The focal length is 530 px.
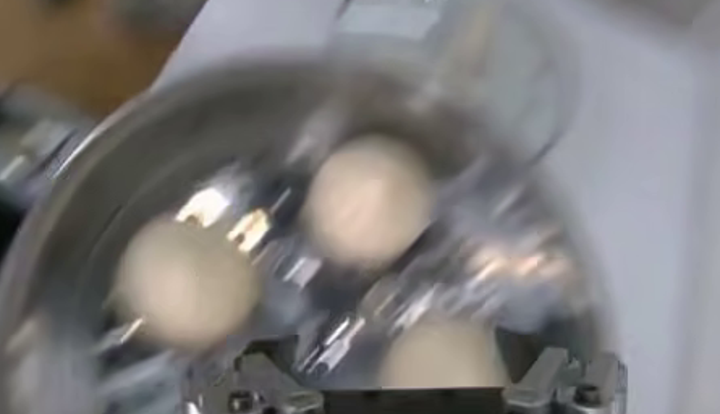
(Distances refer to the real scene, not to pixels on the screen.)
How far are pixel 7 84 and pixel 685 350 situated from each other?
1.504m

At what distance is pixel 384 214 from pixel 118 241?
6.09 inches

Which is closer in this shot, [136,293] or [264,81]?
[136,293]

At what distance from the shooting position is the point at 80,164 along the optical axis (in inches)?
10.33

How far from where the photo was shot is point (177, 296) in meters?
0.275

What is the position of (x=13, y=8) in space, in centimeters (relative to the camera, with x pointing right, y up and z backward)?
(-88.0, 50.3, -140.8)

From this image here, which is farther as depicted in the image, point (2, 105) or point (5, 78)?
point (5, 78)

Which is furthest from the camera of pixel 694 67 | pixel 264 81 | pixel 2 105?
pixel 2 105

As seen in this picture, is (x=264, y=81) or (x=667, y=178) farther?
(x=667, y=178)

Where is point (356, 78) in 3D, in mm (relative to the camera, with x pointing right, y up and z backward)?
(-2, 77, -325)

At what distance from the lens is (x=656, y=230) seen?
57.9cm

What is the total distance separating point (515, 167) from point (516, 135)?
0.891 ft

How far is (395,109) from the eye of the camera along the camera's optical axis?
34.0 centimetres

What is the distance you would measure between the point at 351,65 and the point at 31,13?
1.435 m

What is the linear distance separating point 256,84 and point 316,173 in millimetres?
62

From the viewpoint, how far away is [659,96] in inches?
25.74

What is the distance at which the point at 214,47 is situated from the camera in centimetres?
54.7

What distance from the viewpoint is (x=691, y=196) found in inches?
23.85

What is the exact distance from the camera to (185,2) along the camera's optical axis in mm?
1507

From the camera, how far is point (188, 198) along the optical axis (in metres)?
0.337

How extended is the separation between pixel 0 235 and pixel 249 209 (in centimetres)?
76.0

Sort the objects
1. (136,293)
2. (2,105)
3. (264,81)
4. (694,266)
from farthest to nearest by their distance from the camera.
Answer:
1. (2,105)
2. (694,266)
3. (264,81)
4. (136,293)

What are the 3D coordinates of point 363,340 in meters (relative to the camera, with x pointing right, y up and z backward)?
(0.002, -0.081, -0.323)
